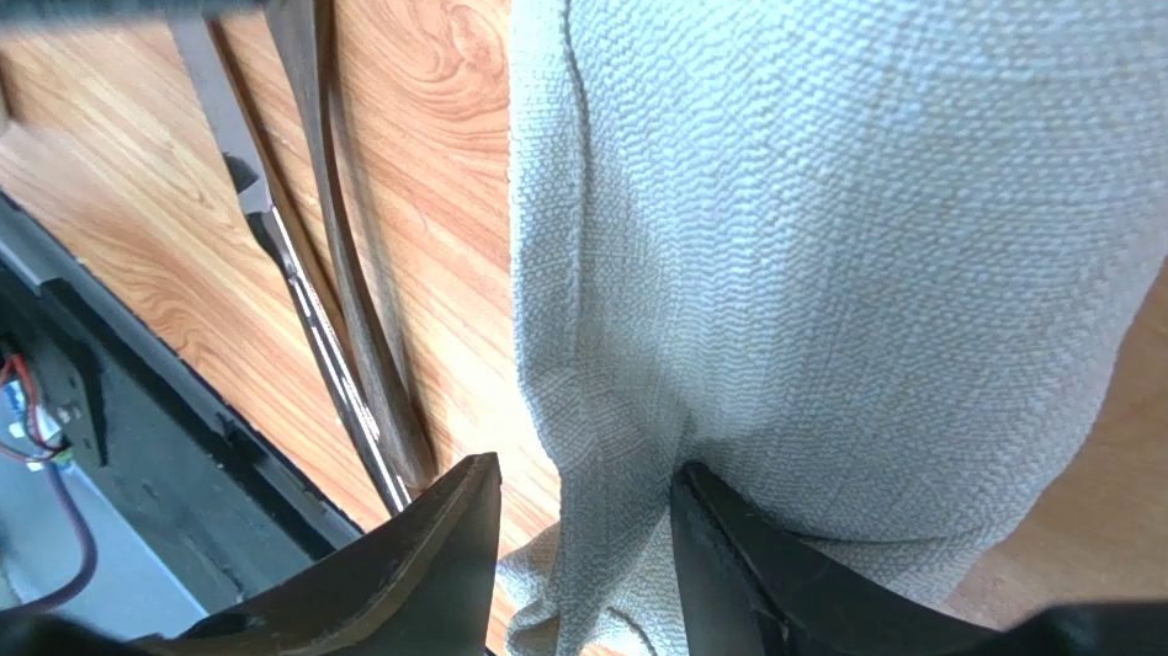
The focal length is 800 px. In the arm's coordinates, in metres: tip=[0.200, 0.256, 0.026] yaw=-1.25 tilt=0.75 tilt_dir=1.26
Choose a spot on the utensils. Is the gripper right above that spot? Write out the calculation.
Utensils: at (344, 293)
Where the gripper would land: (591, 473)
Error right in the picture ≈ -0.081 m
Error up in the picture ≈ 0.016 m
Picture right, in the arm's axes = (cos(yaw), sin(yaw)) = (cos(-1.25), sin(-1.25)) = (0.315, -0.949)
Picture up, in the arm's axes = (-sin(yaw), cos(yaw)) = (0.949, 0.315)
Move = error right × picture right + error up × picture up = -0.081 × (0.315, -0.949) + 0.016 × (0.949, 0.315) = (-0.010, 0.082) m
Goal = tip + move = (0.200, 0.256) + (-0.010, 0.082) = (0.190, 0.338) m
Length of the move = √((-0.010)² + 0.082²) = 0.083 m
Lined up (within 0.02 m)? 0.083 ≥ 0.02, so no
